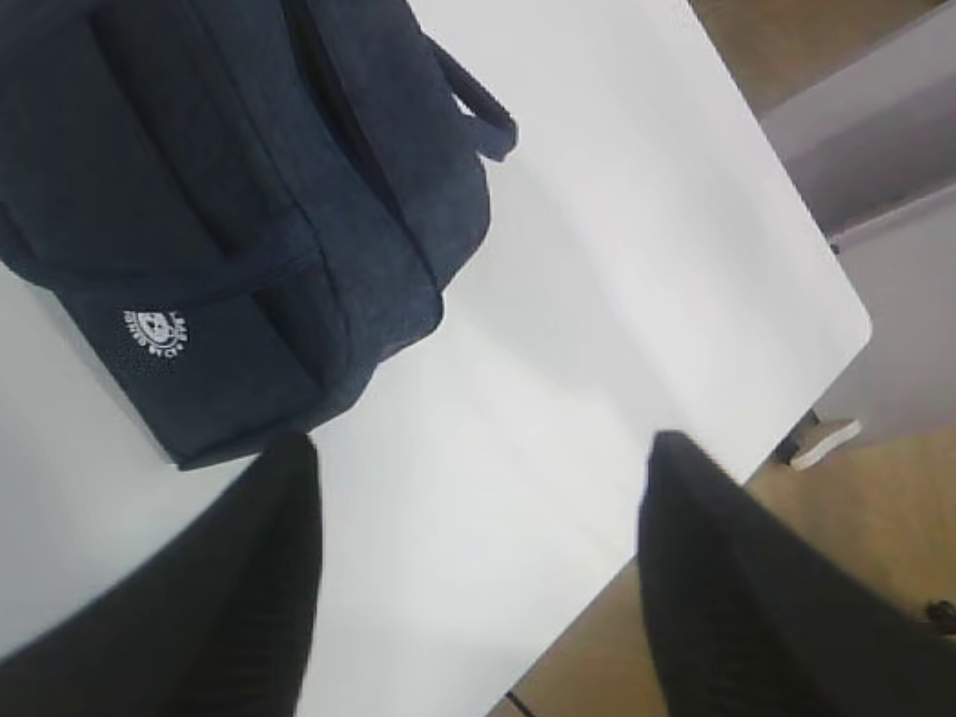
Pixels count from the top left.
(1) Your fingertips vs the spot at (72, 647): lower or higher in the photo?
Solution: higher
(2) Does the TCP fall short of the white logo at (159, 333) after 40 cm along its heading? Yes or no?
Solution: no
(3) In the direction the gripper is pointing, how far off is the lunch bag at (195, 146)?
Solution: around 21.2 cm
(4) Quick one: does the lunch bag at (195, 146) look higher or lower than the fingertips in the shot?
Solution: higher
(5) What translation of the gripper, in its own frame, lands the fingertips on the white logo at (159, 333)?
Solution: left: 12.9 cm, down: 8.8 cm, forward: 23.1 cm
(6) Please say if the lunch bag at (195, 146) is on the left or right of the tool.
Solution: left
